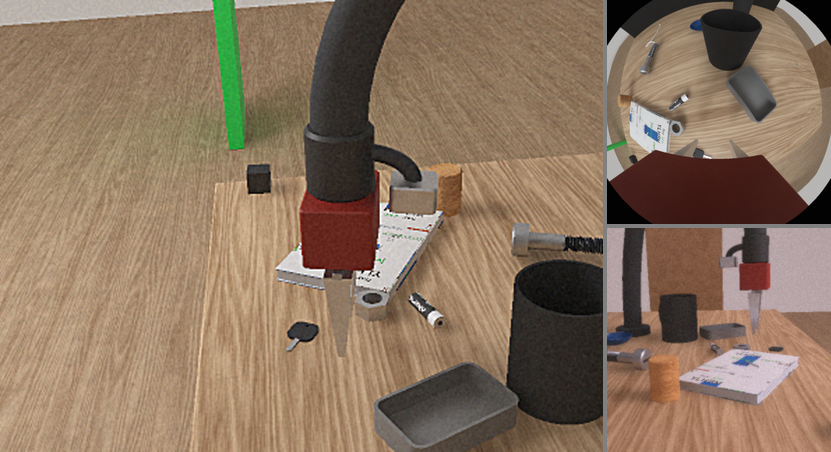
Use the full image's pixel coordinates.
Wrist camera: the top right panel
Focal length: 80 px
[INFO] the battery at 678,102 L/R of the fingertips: Left.
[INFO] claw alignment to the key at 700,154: Left by 3.5 centimetres and down by 4.7 centimetres.
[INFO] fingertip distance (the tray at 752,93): 12.6 centimetres.
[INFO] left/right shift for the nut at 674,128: Left by 9.2 centimetres.
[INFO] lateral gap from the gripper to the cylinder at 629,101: Left by 29.8 centimetres.
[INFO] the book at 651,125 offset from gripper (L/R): Left by 16.6 centimetres.
